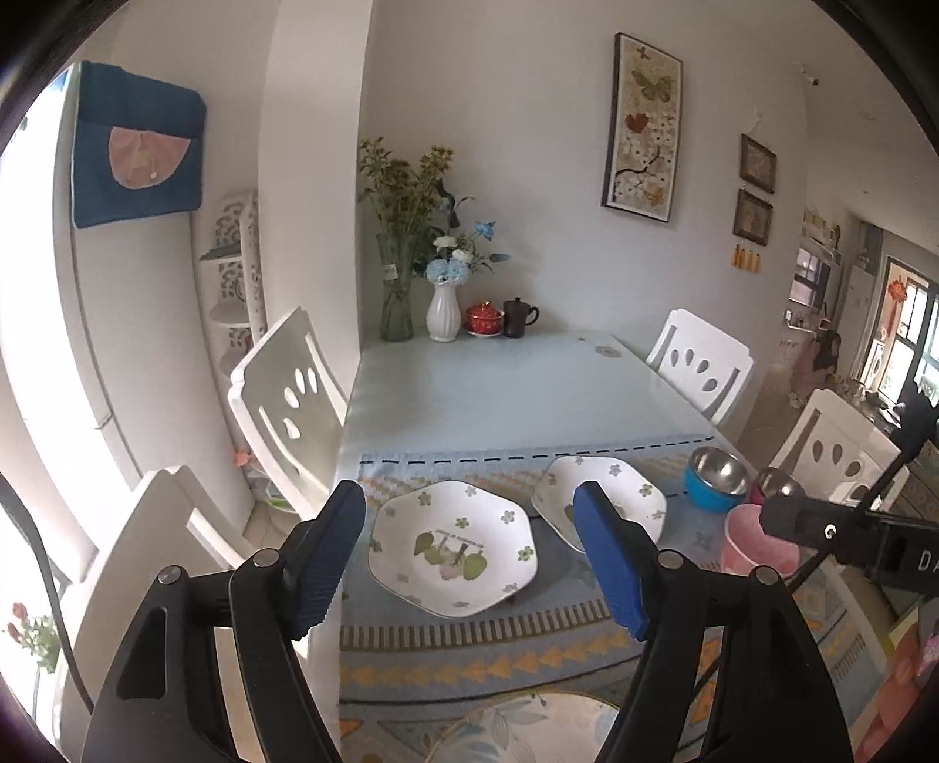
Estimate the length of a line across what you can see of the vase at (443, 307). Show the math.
Actual size ≈ 15.3 cm
Opposite edges: (443, 284), (443, 341)
Apparent size = 341 - 284 = 57 px
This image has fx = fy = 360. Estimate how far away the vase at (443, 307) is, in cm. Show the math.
Distance = focal length * actual size / apparent size = 360 * 15.3 / 57 = 96.6 cm
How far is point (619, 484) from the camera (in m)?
0.490
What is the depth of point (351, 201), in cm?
68.5
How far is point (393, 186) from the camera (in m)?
0.780
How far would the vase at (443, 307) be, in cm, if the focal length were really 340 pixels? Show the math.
Distance = focal length * actual size / apparent size = 340 * 15.3 / 57 = 91.3 cm
